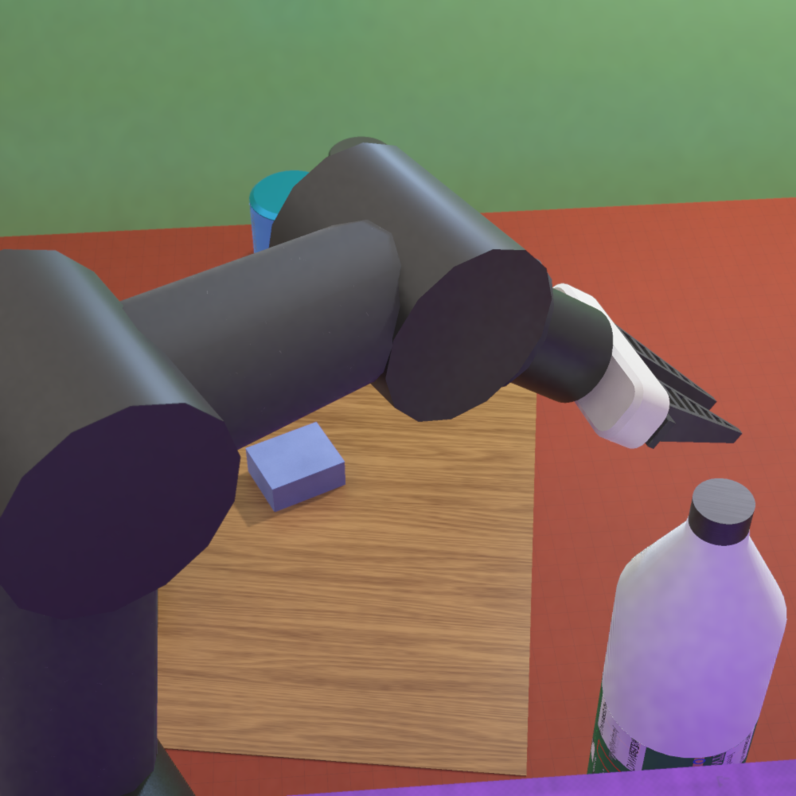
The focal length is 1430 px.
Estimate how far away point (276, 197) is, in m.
1.217
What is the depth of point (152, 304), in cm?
60.0
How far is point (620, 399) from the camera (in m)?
0.794
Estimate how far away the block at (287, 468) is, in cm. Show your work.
Actual size ≈ 6.7 cm
Opposite edges: (256, 481), (336, 450)
Size in pixels = sqrt((336 - 256)^2 + (481 - 450)^2) = 86 px
Distance = focal length * actual size / size in pixels = 1430 * 6.7 / 86 = 111.4 cm
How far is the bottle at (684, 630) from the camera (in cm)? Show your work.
Actual size ≈ 8.6 cm
Opposite edges: (611, 619), (779, 646)
Size in pixels = sqrt((779 - 611)^2 + (646 - 619)^2) = 170 px
Distance = focal length * actual size / size in pixels = 1430 * 8.6 / 170 = 72.3 cm
